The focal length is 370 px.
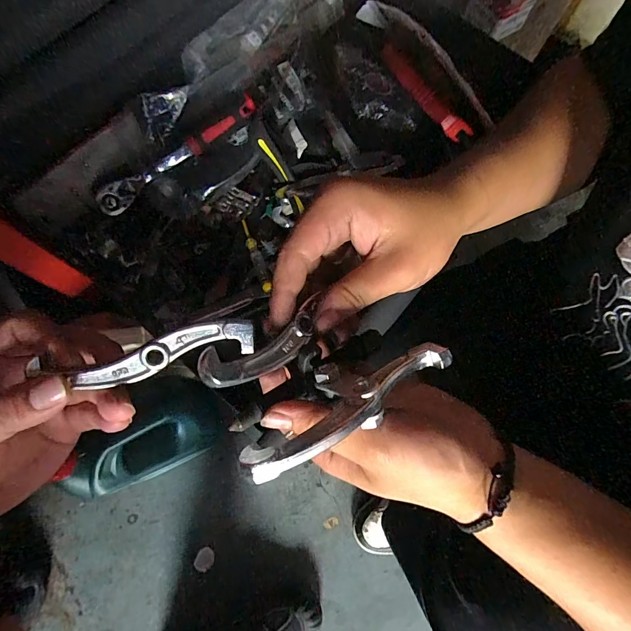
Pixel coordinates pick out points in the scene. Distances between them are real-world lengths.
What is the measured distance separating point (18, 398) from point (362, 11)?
2.104ft

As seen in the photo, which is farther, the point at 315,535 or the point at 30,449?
the point at 315,535

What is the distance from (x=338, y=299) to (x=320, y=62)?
459mm

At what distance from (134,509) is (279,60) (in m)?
0.80

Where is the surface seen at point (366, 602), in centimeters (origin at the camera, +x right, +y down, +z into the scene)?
(9.0, 50.2, 64.9)

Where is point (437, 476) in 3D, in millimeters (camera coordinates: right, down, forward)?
(62, 82, 189)

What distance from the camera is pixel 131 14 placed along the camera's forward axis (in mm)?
382

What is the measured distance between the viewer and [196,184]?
51.8 cm

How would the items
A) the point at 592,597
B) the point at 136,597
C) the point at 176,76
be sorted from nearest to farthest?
the point at 592,597, the point at 176,76, the point at 136,597

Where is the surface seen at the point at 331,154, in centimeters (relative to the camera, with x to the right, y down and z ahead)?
(2.4, -23.2, 53.3)

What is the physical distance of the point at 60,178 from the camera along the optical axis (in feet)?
1.55

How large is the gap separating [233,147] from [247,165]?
0.03 meters

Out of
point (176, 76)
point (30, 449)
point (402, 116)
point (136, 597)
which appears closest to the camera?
point (30, 449)

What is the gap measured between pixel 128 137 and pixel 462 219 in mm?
458

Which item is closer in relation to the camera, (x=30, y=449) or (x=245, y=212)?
(x=30, y=449)

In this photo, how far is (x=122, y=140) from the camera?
19.14 inches

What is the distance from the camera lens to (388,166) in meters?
0.52

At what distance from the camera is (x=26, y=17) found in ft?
1.03

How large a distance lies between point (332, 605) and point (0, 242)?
733mm

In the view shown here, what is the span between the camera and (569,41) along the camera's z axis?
2.938ft

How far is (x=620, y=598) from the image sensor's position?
7.34 inches

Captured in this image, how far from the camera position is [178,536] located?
26.65 inches

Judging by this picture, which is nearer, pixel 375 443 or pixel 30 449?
pixel 375 443
